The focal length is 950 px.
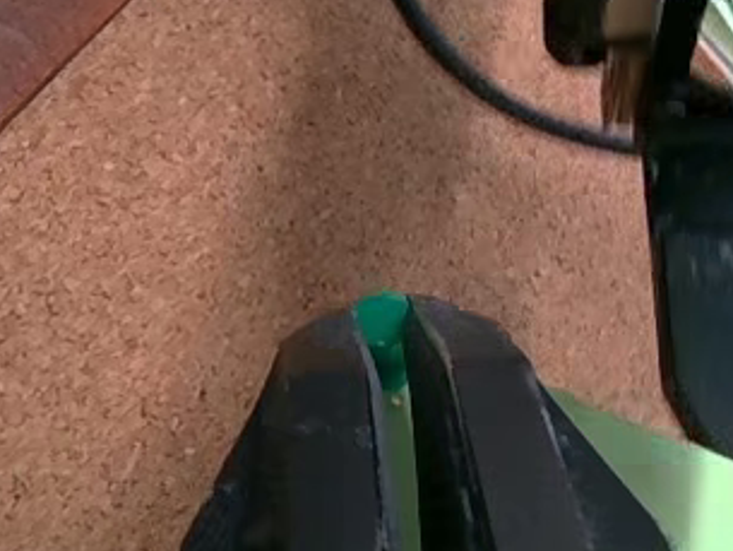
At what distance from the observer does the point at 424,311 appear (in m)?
0.092

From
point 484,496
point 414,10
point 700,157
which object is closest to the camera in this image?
point 484,496

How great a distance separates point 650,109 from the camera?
0.117m

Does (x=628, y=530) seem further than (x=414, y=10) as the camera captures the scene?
No

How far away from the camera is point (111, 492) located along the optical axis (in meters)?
0.148

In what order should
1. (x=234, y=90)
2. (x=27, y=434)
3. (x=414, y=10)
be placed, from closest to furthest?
(x=27, y=434), (x=234, y=90), (x=414, y=10)

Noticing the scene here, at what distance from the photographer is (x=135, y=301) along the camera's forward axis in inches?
6.27

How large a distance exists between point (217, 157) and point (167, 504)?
64 millimetres

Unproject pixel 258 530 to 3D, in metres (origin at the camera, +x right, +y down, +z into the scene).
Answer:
(-0.008, 0.018, 0.067)

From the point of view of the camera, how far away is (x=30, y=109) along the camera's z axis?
157 mm

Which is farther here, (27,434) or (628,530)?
(27,434)

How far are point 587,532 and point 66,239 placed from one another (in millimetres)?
112

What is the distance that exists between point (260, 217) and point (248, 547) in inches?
4.65

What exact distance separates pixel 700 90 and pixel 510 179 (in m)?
0.114

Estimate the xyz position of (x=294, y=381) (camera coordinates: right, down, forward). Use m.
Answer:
(-0.006, 0.009, 0.078)

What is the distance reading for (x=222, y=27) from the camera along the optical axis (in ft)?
0.615

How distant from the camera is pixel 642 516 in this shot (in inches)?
2.71

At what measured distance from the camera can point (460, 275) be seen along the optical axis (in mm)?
210

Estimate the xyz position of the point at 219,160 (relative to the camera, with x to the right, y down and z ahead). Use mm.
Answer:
(-28, -22, 178)

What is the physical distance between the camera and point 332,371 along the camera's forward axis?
0.263 ft

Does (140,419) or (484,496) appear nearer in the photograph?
(484,496)

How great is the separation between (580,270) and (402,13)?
0.076 metres
